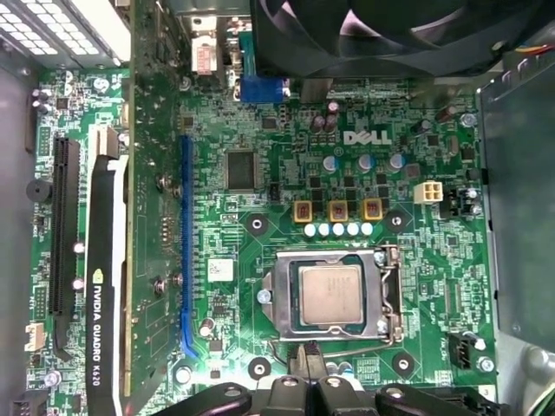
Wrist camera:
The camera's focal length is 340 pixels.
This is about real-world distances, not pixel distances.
### The spot at pixel (x=465, y=336) and the spot at pixel (x=139, y=329): distance?
15.8cm.

### Camera distance of the spot at pixel (x=237, y=116)?
18.9cm.

### Is the spot at pixel (x=139, y=329) out past 6cm from the camera? True or false?
True.

### Range to the spot at pixel (x=465, y=336)?
17.6cm.

### The spot at pixel (x=516, y=289) is how far from the camera?
17.7cm.

